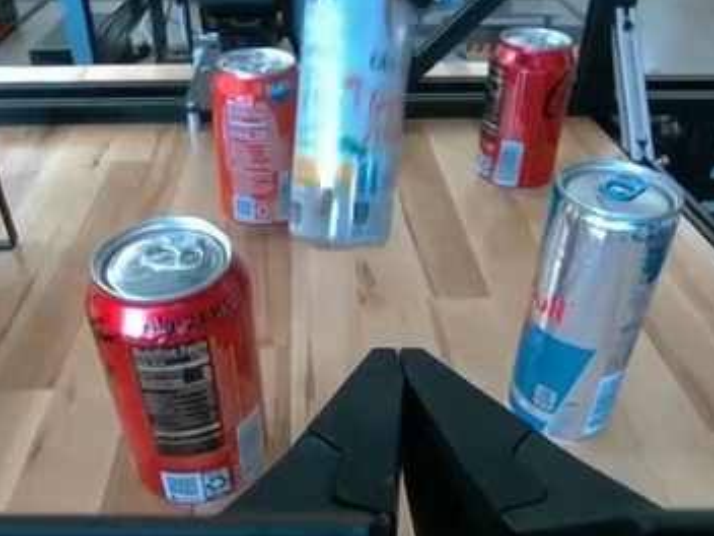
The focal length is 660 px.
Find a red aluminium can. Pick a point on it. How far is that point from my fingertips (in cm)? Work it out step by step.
Where the fingertips would meet: at (402, 380), depth ≈ 11.0 cm
Red aluminium can: at (252, 88), depth ≈ 43.9 cm
Ahead = object depth - fingertip depth = 43.9 - 11.0 = 32.9 cm
Right of the fingertips ≈ -6.9 cm
Down from the fingertips ≈ -13.7 cm
Distance = sqrt(ahead^2 + right^2 + down^2) = sqrt(32.9^2 + (-6.9)^2 + (-13.7)^2) = 36.3 cm
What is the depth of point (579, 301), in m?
0.291
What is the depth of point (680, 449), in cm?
33.6
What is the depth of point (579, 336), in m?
0.299
